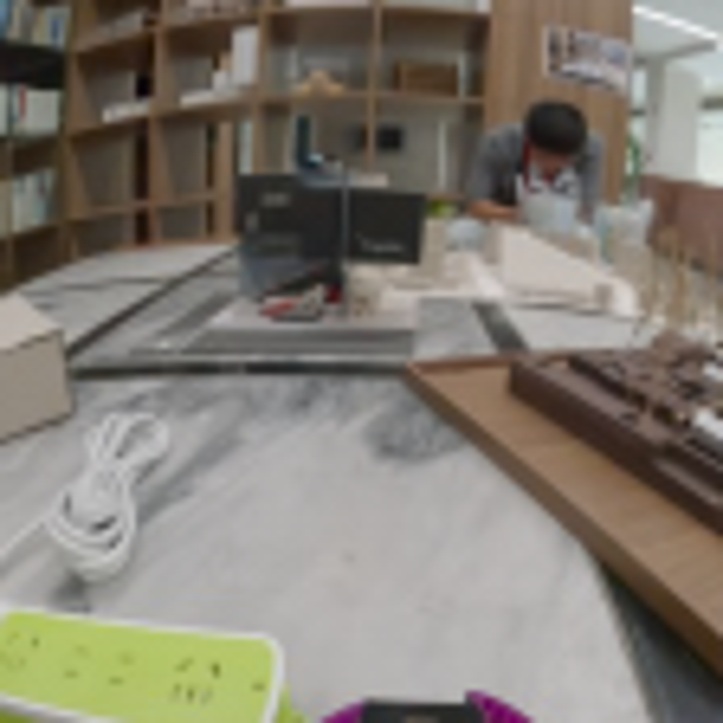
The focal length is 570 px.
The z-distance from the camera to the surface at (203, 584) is 0.291 meters.
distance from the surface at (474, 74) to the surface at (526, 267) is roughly 2.589 meters
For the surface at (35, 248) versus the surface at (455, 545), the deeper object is the surface at (35, 248).
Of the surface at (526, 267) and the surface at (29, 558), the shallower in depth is the surface at (29, 558).
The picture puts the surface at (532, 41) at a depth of 2.456 meters.
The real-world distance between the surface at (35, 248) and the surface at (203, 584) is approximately 3.172 meters.
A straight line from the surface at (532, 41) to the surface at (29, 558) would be 2.993 meters long.
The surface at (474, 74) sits 3.115 meters from the camera.
